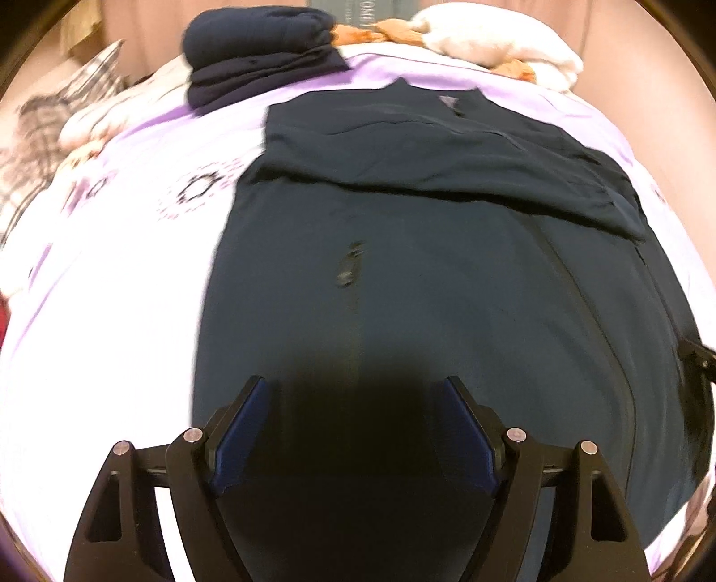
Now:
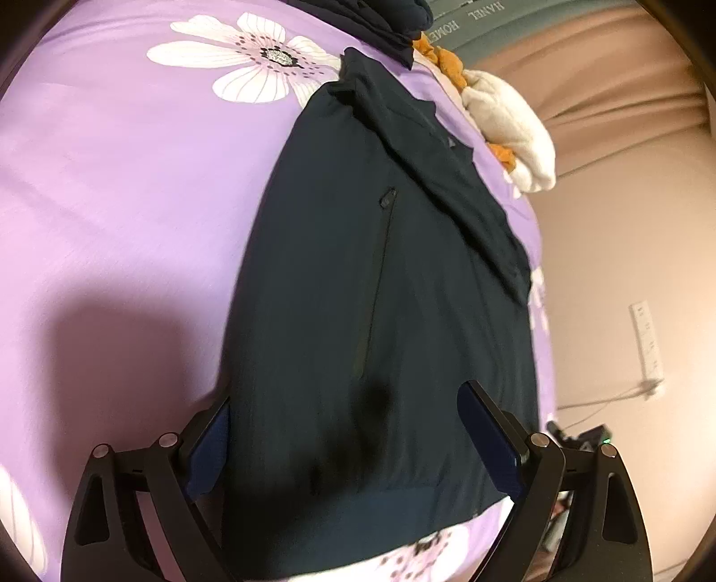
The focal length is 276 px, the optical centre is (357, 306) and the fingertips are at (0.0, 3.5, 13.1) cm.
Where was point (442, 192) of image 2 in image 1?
[443, 180]
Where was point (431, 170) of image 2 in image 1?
[412, 167]
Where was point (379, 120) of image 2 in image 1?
[310, 167]
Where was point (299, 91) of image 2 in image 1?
[220, 209]
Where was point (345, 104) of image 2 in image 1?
[273, 179]
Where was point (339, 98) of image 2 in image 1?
[262, 179]
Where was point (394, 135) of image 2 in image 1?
[343, 165]
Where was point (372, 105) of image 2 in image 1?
[294, 159]
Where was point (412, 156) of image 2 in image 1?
[376, 171]
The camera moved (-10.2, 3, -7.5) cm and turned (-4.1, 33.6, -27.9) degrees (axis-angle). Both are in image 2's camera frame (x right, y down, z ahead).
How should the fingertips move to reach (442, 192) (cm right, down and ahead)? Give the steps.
Match in image 1: (443, 180)
Lens distortion: large, but it has little effect on this depth
Without the rotation = (443, 180) rotated by (4.1, -33.6, 27.9) degrees = (336, 180)
Disparity in x = 336 − 442 = -106 px
Pixels from centre = 336 − 357 = -21 px
Depth = (focal length × move right − pixels from centre × move ahead) ÷ disparity = (276 × (-10.2) − (-21) × (-7.5)) ÷ (-106) = (-2815.2 − 157.5) ÷ (-106) = -2972.7 ÷ (-106) = 28.0 cm
Right of the camera ≈ 9.6 cm
Down from the camera ≈ -12.8 cm
From the fingertips = (right, down, depth) − fingertips = (9.6, -12.8, 28.0) − (0.0, 3.5, 13.1) = (9.6, -16.3, 14.9) cm
If I closed now, would that point be between the fingertips? no
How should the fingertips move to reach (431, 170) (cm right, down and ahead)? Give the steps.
Match in image 1: (412, 167)
Lens distortion: large, but it has little effect on this depth
Without the rotation = (412, 167) rotated by (4.1, -33.6, 27.9) degrees = (318, 147)
Disparity in x = 318 − 431 = -113 px
Pixels from centre = 318 − 357 = -39 px
Depth = (focal length × move right − pixels from centre × move ahead) ÷ disparity = (276 × (-10.2) − (-39) × (-7.5)) ÷ (-113) = (-2815.2 − 292.5) ÷ (-113) = -3107.7 ÷ (-113) = 27.5 cm
Right of the camera ≈ 8.3 cm
Down from the camera ≈ -15.2 cm
From the fingertips = (right, down, depth) − fingertips = (8.3, -15.2, 27.5) − (0.0, 3.5, 13.1) = (8.3, -18.7, 14.4) cm
If I closed now, would that point be between the fingertips? no
